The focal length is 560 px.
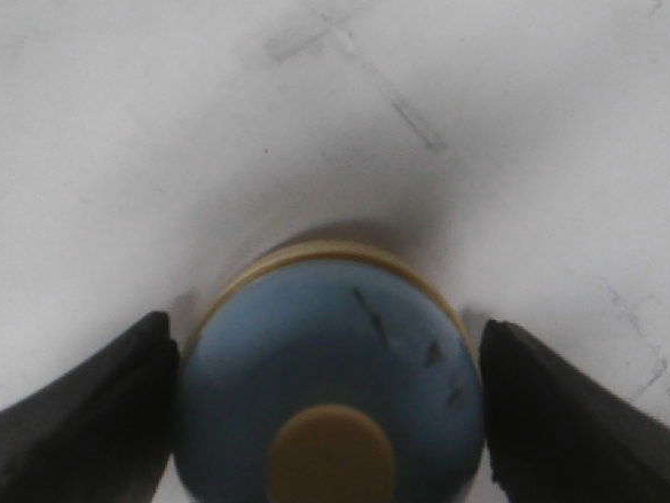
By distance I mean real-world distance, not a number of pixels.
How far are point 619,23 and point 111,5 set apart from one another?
0.415ft

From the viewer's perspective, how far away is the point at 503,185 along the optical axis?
0.14 m

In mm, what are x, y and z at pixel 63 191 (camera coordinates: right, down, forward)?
(-65, -14, 135)

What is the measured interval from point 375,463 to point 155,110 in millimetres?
96

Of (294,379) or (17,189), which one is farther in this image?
(17,189)

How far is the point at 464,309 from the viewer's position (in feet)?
0.46

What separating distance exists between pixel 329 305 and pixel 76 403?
0.04m

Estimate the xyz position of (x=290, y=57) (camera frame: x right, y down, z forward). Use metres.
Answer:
(-0.011, -0.048, 0.138)

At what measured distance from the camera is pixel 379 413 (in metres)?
0.10

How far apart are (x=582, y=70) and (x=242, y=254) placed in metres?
0.10

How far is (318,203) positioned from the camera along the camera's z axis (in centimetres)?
13.7

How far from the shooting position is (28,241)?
0.441ft

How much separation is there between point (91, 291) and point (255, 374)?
60 mm

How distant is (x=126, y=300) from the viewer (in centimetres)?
13.5

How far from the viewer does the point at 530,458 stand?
0.10 metres

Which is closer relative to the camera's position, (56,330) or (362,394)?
(362,394)

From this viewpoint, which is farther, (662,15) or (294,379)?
(662,15)

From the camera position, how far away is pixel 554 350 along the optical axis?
14.0cm

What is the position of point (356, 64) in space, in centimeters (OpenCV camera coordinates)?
(0.5, -4.6, 13.8)

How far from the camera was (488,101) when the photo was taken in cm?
14.0

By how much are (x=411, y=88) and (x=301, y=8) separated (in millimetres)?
34
